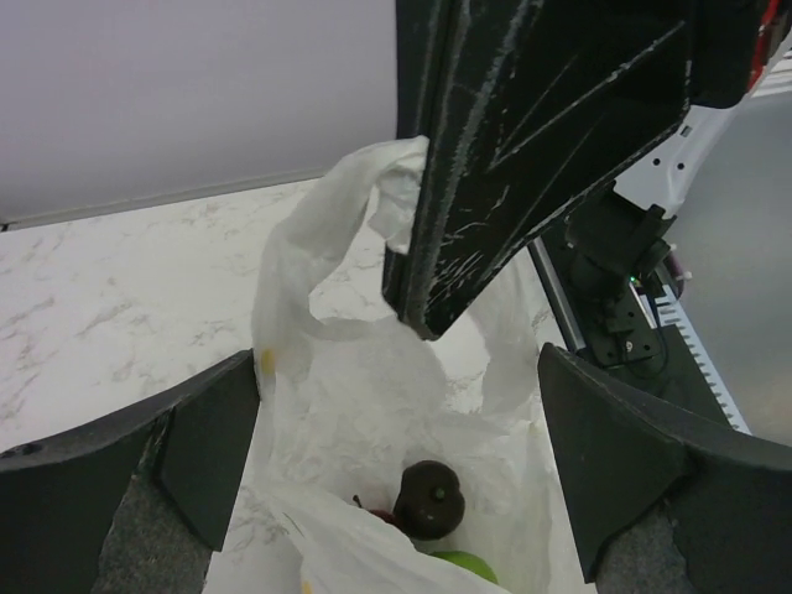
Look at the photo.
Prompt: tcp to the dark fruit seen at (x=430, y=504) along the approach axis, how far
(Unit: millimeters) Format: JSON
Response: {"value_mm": 33}

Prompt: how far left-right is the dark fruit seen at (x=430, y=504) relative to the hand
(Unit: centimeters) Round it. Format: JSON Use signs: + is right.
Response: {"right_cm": 2}

